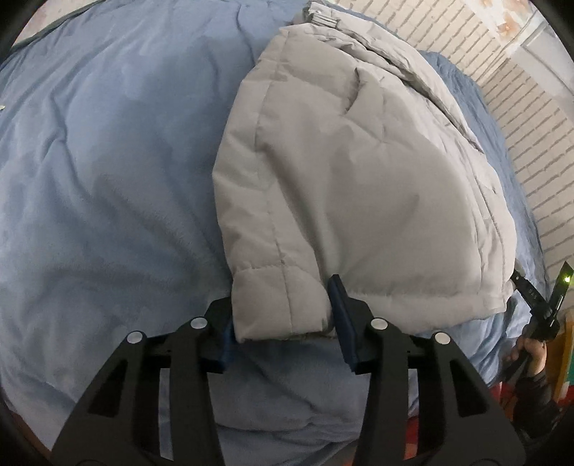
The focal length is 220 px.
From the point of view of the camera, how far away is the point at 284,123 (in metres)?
0.136

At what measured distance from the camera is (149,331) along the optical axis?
90 mm

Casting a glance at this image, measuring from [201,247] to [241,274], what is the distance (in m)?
0.029

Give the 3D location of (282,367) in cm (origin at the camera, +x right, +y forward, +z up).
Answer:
(-0.2, 10.5, -7.0)

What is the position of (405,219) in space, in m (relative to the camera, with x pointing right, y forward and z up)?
(0.079, 0.136, 0.010)

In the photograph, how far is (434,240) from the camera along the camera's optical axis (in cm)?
13.6

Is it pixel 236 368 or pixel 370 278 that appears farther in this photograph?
pixel 370 278

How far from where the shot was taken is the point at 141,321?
0.091 meters

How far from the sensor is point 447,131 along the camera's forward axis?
0.928 ft

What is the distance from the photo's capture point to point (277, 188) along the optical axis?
0.124 meters

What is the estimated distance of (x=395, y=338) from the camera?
7.1cm

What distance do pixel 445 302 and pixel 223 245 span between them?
15.8cm

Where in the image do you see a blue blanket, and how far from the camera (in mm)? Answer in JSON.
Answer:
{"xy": [108, 161], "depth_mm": 111}

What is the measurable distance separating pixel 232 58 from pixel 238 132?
0.173 m

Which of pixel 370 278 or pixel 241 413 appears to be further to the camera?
pixel 370 278

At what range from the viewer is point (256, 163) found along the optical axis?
0.124 m

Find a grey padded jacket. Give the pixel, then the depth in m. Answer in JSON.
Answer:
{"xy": [358, 172], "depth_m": 0.136}

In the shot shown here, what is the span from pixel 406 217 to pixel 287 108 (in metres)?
0.110
